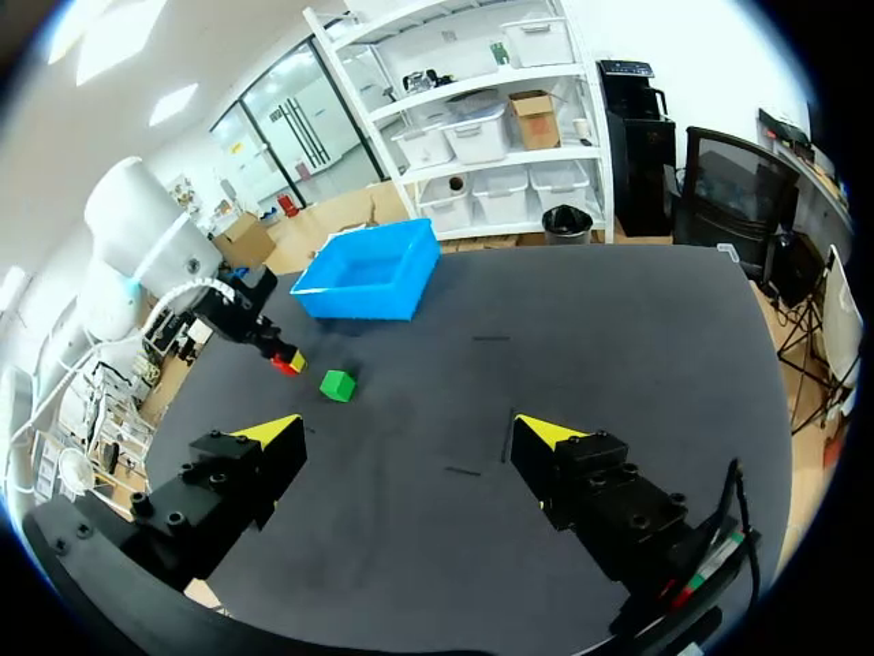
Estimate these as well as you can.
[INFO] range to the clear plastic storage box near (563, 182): 120.3 centimetres
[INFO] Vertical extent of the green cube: 2.7 centimetres
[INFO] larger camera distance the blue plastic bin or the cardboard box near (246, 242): the cardboard box
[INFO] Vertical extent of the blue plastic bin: 7.1 centimetres
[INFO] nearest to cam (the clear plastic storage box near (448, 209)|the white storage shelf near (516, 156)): the white storage shelf
